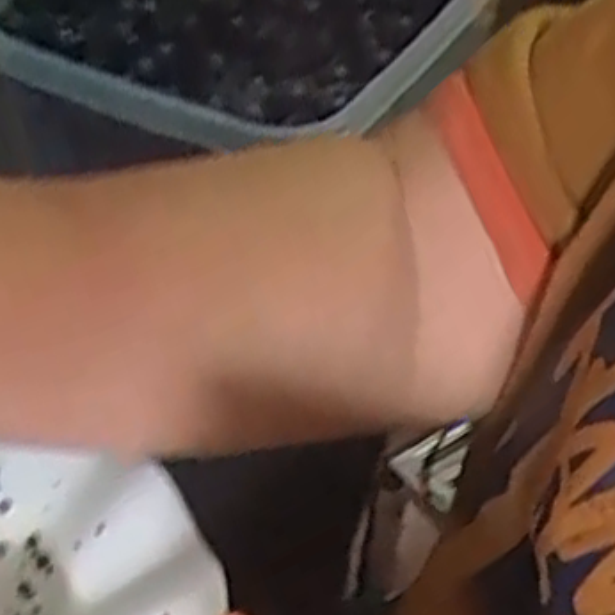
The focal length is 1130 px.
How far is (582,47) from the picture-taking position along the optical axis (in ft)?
1.002

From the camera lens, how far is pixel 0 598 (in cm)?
35.1

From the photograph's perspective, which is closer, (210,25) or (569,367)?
(569,367)

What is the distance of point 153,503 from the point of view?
0.354 m

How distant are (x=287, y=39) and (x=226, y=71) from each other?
2.9 centimetres

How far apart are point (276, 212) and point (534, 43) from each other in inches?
3.39

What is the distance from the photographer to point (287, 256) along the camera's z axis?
31.8 centimetres

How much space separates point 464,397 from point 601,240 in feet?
0.249

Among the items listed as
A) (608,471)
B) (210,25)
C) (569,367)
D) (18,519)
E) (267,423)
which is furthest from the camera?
(210,25)

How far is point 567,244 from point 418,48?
0.160 metres

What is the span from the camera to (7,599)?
351 mm

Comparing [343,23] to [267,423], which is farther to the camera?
[343,23]

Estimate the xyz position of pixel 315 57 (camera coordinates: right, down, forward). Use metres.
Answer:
(0.003, -0.105, 0.494)

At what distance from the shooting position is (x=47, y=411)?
0.277 meters

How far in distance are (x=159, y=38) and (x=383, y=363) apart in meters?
0.197

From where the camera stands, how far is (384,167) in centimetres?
34.0

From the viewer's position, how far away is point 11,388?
0.266m

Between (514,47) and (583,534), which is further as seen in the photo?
(514,47)

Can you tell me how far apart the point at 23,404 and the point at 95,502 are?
98mm

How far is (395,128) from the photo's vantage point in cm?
34.8

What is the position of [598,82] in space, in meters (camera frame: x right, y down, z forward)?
(0.075, -0.057, 0.298)

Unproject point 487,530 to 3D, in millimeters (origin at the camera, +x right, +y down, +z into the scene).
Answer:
(54, 66, 333)

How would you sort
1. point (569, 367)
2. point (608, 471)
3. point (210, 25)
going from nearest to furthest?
point (608, 471)
point (569, 367)
point (210, 25)
